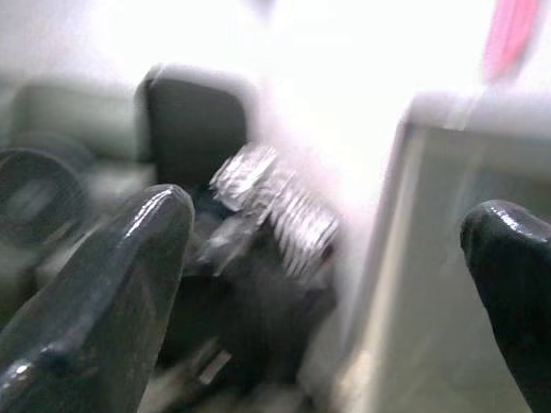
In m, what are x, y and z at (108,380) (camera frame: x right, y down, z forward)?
(-0.024, 0.025, 0.062)

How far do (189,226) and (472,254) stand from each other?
0.207ft

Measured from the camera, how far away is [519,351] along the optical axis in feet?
0.251

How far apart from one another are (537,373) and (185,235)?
71 mm

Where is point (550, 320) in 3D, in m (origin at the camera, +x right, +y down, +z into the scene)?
(0.045, 0.019, 0.069)

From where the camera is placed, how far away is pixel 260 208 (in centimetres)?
94.7

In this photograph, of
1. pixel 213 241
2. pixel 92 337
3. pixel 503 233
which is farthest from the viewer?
pixel 213 241

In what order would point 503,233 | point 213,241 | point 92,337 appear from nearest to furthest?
point 92,337 < point 503,233 < point 213,241

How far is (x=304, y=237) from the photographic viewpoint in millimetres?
937

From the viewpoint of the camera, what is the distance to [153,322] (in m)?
0.077

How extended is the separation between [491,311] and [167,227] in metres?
0.067

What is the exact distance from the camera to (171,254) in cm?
8.4

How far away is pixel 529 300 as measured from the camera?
2.91 inches

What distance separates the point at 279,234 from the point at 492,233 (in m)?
0.863

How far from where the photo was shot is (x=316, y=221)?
3.108ft

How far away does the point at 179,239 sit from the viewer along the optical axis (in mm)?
89

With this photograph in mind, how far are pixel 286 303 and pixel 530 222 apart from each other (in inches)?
36.42

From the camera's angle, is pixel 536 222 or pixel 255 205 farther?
pixel 255 205

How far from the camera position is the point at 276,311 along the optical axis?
0.978 metres

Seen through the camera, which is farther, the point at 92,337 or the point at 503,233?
the point at 503,233

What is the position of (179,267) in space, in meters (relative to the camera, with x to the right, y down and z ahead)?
(-0.020, 0.013, 0.092)
